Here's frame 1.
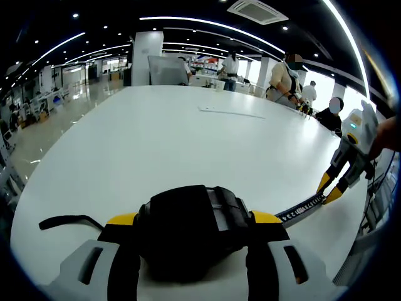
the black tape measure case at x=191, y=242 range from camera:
58 mm
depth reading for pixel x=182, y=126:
345 mm
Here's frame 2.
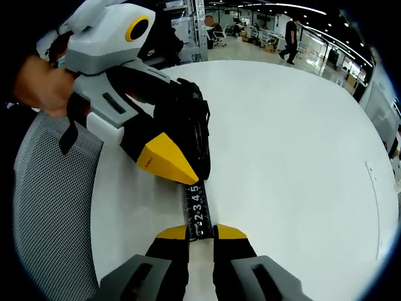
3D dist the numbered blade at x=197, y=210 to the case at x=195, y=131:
68 mm
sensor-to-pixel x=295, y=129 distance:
182 mm
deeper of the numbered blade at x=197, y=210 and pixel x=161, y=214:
pixel x=161, y=214
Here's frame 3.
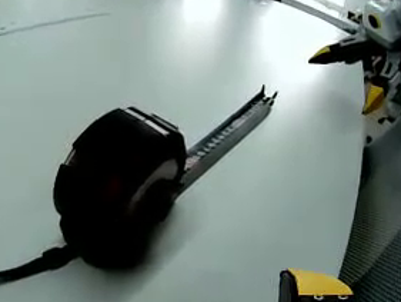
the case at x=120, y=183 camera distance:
143 mm
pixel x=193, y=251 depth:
215 mm
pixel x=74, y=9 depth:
625 mm
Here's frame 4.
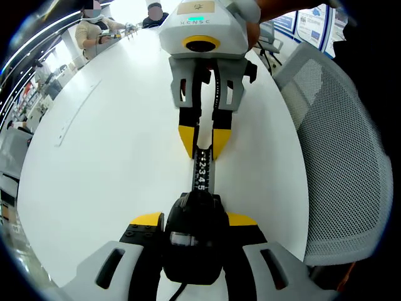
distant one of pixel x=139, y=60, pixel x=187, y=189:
pixel x=139, y=60
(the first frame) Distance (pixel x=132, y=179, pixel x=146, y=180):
23 mm
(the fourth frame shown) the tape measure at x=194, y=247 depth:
67 mm
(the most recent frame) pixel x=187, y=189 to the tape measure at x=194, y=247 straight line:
105 mm
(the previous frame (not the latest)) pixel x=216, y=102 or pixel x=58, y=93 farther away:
pixel x=216, y=102
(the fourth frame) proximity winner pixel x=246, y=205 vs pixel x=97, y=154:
pixel x=246, y=205
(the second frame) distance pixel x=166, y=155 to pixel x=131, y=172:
109 mm
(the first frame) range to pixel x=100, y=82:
3815 mm
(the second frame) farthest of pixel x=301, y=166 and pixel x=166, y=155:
pixel x=301, y=166
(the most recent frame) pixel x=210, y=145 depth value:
189 mm
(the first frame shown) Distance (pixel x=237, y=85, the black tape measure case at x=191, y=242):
3563 mm
